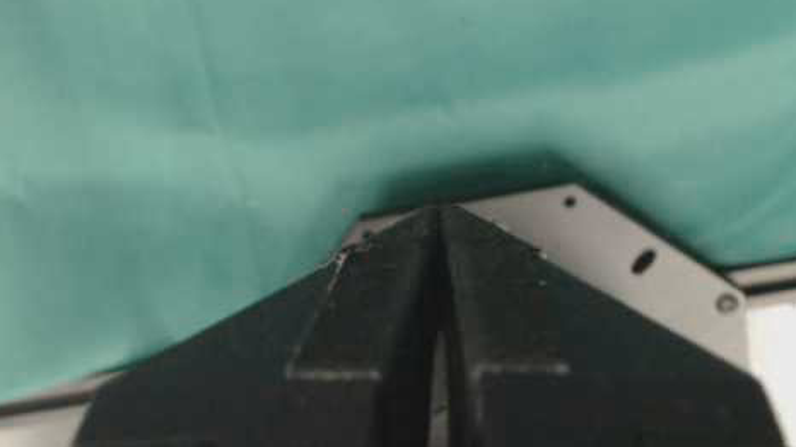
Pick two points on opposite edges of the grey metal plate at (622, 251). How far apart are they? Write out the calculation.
Real size ≈ 10.6 cm
Edges: (516, 193), (746, 337)
Apparent size = sqrt((746 - 516)^2 + (337 - 193)^2) = 271 px
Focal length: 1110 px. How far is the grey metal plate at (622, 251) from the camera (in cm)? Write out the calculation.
Distance from the camera = focal length * real size / apparent size = 1110 * 10.6 / 271 = 43.4 cm
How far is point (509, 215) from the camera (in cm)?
42.7
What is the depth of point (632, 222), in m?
0.425
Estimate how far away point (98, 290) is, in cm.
46.0
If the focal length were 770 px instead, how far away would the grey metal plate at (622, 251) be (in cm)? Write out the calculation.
Distance from the camera = focal length * real size / apparent size = 770 * 10.6 / 271 = 30.1 cm
